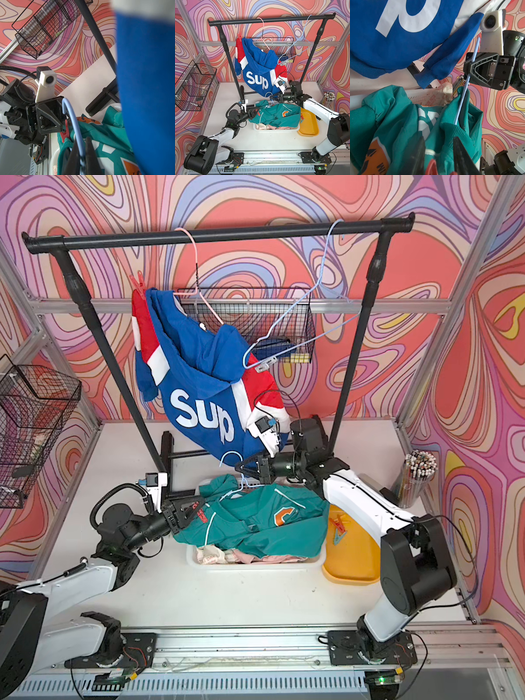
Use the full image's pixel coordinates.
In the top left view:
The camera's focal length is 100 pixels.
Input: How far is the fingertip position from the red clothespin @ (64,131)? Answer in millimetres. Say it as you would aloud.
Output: one hundred sixteen millimetres
